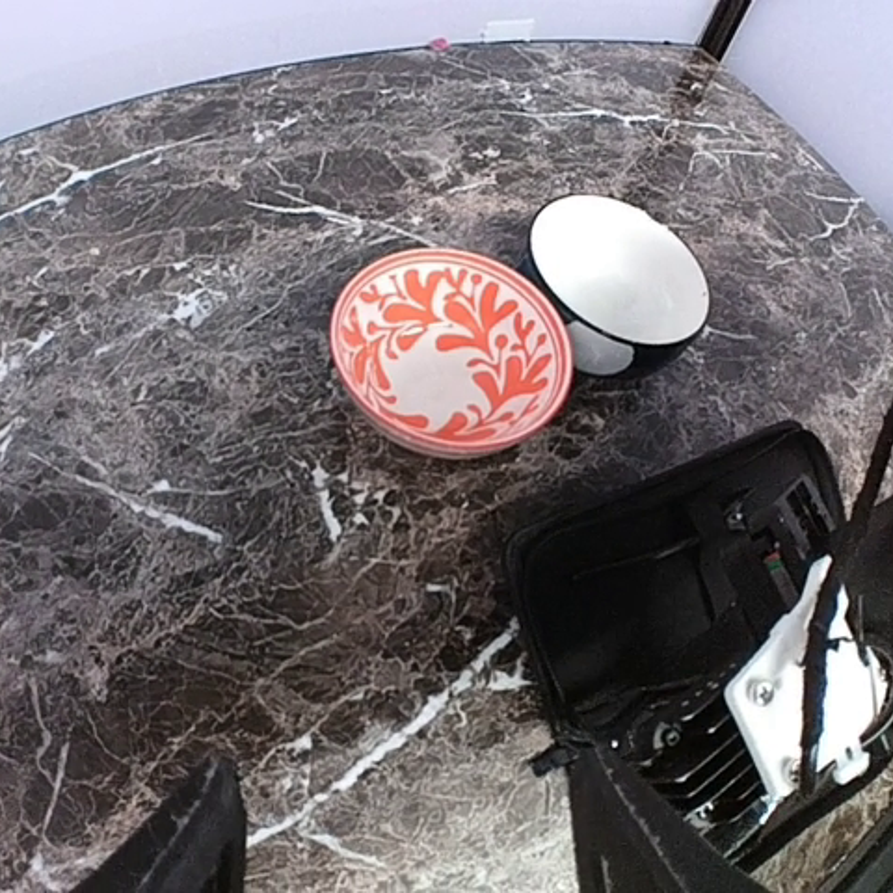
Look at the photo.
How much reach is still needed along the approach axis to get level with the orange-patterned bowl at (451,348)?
Approx. 269 mm.
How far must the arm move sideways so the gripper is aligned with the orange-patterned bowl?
26 mm to the right.
